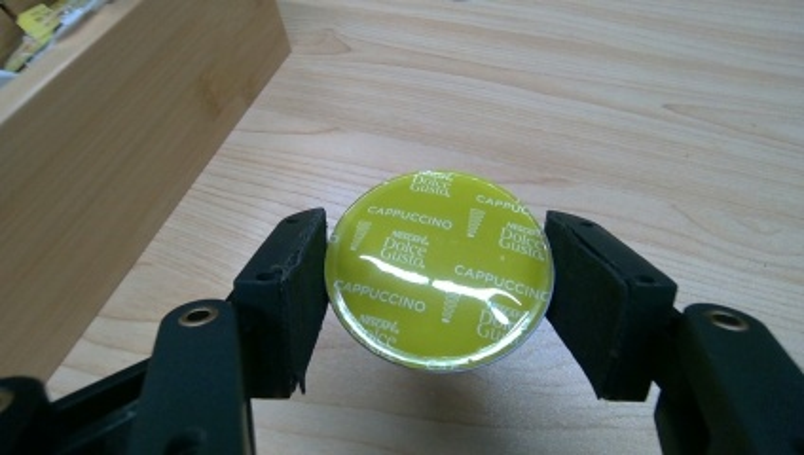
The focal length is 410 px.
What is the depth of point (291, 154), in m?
0.203
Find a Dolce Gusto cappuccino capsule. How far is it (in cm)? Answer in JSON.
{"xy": [438, 266], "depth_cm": 8.3}
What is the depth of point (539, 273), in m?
0.082
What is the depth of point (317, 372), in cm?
14.8
